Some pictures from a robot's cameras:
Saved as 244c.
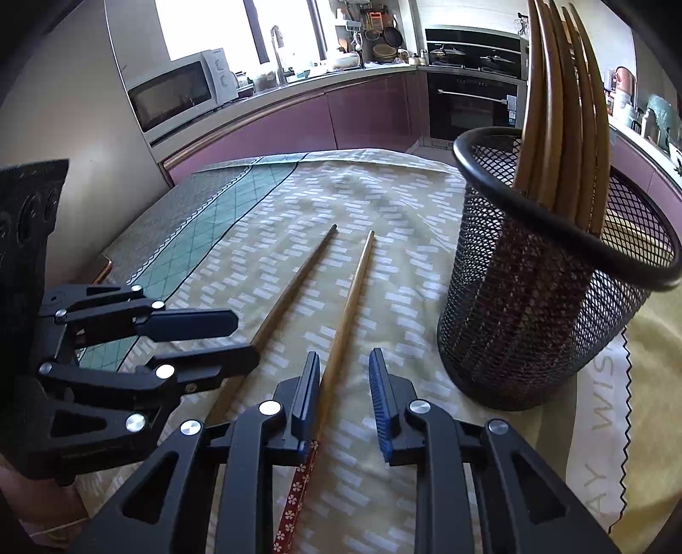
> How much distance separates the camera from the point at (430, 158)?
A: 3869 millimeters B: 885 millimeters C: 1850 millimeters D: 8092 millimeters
C: 1850 millimeters
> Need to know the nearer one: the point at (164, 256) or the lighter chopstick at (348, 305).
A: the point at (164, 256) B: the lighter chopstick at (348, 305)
B: the lighter chopstick at (348, 305)
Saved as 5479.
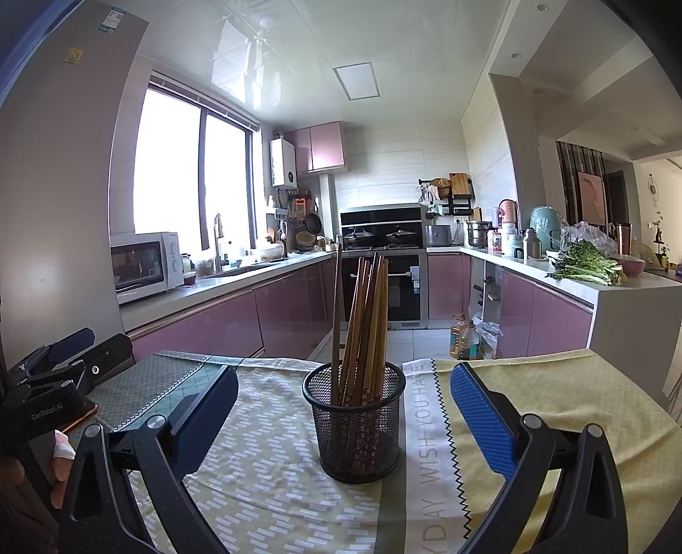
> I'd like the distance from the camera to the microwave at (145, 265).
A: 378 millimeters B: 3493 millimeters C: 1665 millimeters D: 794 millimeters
D: 794 millimeters
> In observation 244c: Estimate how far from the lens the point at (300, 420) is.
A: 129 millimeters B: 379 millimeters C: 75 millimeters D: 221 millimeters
C: 75 millimeters
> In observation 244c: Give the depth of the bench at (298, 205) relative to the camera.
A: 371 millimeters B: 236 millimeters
B: 236 millimeters
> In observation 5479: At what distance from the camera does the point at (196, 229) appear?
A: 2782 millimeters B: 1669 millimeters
B: 1669 millimeters
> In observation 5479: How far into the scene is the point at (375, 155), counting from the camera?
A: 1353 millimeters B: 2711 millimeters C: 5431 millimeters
B: 2711 millimeters
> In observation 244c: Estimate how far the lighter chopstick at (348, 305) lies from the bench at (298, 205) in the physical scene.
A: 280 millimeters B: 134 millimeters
B: 134 millimeters
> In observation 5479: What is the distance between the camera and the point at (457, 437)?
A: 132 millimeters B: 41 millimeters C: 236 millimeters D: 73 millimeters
C: 236 millimeters
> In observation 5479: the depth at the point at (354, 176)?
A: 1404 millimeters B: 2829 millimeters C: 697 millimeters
B: 2829 millimeters
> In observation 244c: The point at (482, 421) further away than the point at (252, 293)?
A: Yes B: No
B: No
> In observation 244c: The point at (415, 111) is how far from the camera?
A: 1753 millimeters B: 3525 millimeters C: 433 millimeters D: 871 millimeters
A: 1753 millimeters
